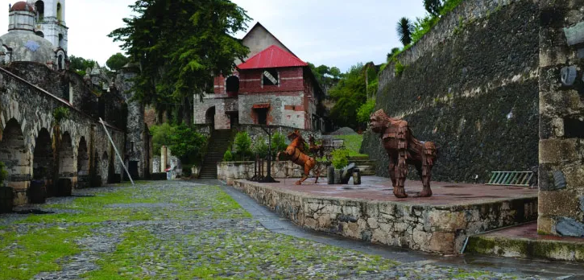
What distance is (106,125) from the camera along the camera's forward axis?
28139mm

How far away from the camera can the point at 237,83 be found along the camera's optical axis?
4561 cm

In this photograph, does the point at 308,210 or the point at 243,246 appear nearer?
the point at 243,246

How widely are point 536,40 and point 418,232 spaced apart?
9.33 m

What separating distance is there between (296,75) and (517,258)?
39171mm

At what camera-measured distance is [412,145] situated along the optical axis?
800 cm

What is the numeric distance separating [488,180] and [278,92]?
3132 cm

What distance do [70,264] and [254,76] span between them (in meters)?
39.2

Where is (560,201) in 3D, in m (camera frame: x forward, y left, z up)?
(5.70, -2.88, -0.66)

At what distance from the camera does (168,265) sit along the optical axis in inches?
218

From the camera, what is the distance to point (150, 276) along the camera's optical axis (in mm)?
5014

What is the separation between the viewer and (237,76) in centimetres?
4574

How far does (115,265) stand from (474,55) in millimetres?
13767

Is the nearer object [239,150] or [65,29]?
[239,150]

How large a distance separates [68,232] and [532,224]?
6.72 meters

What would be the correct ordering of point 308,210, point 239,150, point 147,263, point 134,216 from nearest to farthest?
point 147,263 → point 308,210 → point 134,216 → point 239,150

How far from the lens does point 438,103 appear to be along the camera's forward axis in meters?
18.6

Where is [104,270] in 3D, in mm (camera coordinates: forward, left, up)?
(5246, 1871, -1304)

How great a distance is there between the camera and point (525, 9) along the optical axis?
14235 mm

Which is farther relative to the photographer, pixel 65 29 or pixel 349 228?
pixel 65 29

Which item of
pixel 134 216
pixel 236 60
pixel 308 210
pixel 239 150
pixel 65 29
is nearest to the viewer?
pixel 308 210

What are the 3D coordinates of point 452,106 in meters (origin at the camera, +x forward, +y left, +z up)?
(17.39, -5.25, 1.10)

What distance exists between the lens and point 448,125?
17295 millimetres
